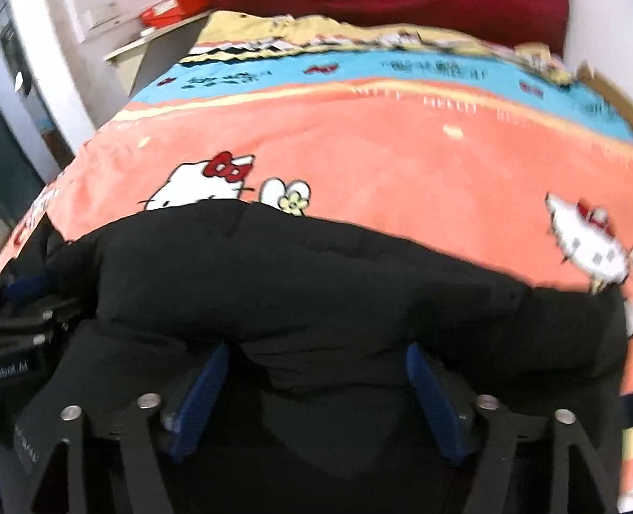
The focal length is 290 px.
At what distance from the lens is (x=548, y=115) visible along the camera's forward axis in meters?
0.454

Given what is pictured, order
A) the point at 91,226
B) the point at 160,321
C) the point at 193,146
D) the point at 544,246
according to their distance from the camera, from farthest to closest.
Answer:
the point at 193,146
the point at 91,226
the point at 544,246
the point at 160,321

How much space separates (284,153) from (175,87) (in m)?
0.571

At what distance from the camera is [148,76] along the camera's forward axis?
0.878m

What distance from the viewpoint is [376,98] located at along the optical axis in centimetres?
47.3

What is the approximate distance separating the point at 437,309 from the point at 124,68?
1325mm

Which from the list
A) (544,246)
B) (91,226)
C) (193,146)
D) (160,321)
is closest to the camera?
(160,321)

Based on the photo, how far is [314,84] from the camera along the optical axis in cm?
54.3

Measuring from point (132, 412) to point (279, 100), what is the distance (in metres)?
0.561

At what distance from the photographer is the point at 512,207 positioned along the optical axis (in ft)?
1.001

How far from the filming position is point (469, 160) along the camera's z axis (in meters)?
0.358

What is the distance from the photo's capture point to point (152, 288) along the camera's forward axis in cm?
11.0

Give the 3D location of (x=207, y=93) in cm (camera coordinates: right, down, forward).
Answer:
(-26.3, -39.7, 59.7)

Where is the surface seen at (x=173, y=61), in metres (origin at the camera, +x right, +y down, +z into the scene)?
(-0.585, -0.801, 0.896)

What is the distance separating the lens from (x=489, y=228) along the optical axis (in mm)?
286

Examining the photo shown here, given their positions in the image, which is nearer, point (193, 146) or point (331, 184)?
point (331, 184)

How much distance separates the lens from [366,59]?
24.40 inches

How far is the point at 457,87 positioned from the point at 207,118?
523 millimetres

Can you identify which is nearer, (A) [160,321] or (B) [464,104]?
(A) [160,321]

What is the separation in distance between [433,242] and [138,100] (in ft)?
2.919

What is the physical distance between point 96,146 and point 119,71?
629mm

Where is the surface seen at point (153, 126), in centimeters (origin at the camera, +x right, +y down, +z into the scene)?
(-34.2, -27.7, 50.7)

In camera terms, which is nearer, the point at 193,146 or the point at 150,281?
the point at 150,281
